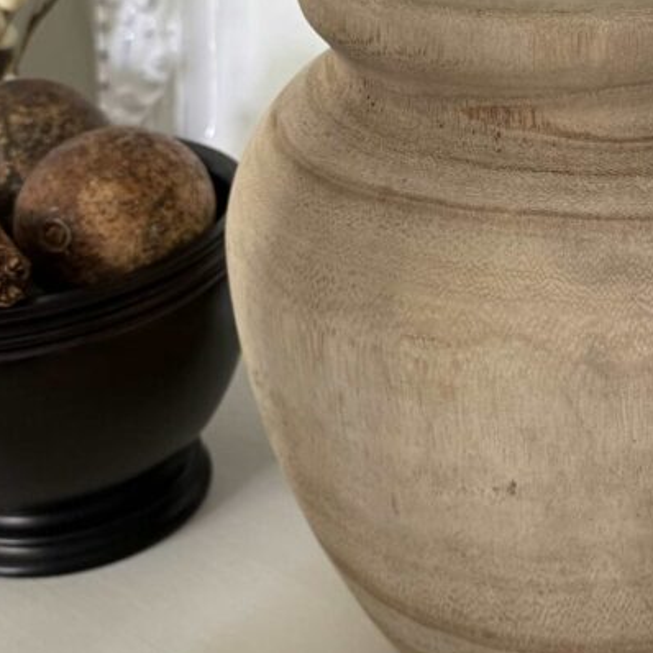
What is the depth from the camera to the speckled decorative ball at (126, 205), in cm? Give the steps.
Opposite edges: (13, 207), (216, 207)
Real size parallel to the image plane ≈ 6.2 cm
Size in pixels = 216 - 13 = 203 px
Focal length ≈ 1540 px
Distance from the camera = focal length * real size / size in pixels = 1540 * 6.2 / 203 = 47.0 cm
